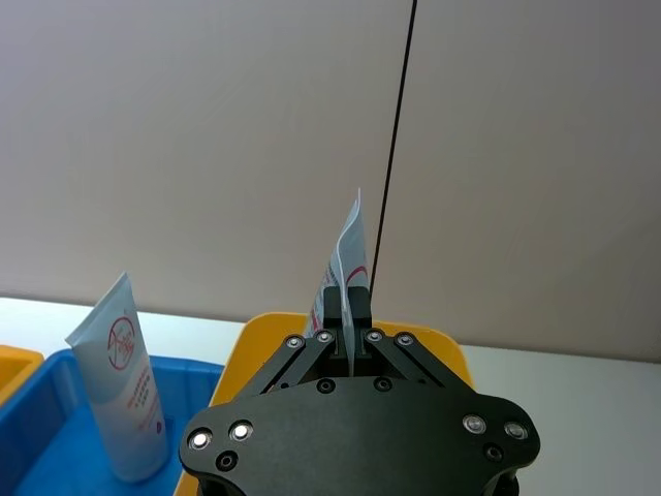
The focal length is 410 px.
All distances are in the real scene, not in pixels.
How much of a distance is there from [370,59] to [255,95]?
0.12 metres

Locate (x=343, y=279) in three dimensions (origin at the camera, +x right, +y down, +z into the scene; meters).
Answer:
(0.005, 0.014, 0.168)

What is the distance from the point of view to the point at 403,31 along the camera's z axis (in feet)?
1.29

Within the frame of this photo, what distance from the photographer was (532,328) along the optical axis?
1.799 ft

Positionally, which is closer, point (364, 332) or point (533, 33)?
point (364, 332)

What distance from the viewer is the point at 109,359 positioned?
10.64 inches

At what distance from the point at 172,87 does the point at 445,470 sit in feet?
1.43

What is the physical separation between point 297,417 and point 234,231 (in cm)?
40.7

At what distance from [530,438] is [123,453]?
1.007 feet

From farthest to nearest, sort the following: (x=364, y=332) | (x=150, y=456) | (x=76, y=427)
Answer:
(x=76, y=427) → (x=150, y=456) → (x=364, y=332)

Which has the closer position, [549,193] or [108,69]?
[108,69]

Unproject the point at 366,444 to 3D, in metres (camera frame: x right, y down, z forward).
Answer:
(0.008, 0.048, 0.098)

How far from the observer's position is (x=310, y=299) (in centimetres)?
53.4

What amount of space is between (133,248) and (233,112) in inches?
8.60

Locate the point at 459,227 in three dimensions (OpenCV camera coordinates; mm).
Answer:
(151, -22, 485)

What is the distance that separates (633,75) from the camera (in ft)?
1.32

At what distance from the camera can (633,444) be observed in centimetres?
42.1

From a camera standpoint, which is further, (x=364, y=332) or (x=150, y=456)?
(x=150, y=456)

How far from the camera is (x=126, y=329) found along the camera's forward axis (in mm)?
294

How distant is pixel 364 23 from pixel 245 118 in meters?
0.15

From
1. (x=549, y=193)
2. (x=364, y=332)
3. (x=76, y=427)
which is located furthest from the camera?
(x=549, y=193)

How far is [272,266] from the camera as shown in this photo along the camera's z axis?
1.686 ft

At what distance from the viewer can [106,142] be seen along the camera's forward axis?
446 millimetres
